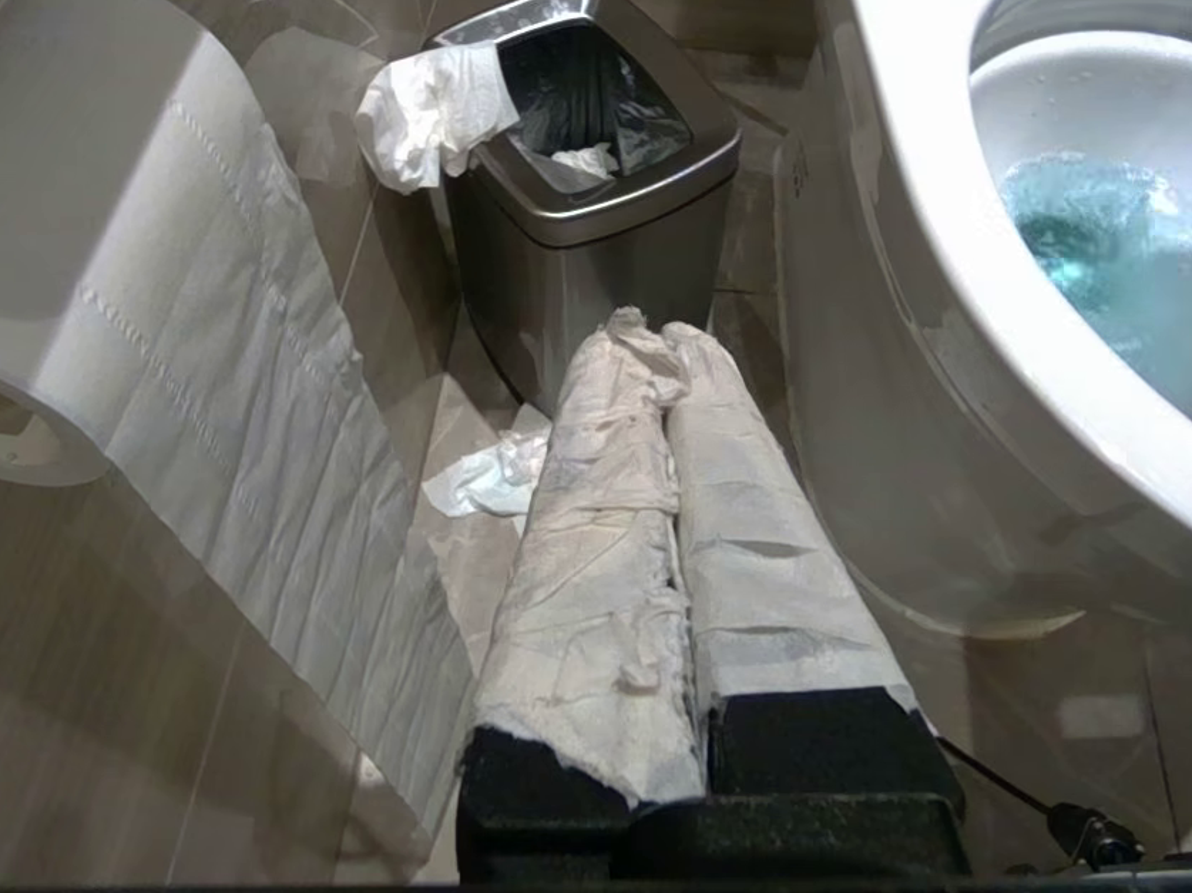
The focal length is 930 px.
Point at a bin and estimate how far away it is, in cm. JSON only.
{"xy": [578, 245], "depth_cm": 64.6}
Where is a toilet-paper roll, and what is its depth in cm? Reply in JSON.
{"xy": [71, 252], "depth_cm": 20.3}
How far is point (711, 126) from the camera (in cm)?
67.7
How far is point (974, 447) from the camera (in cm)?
46.3
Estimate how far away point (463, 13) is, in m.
0.836
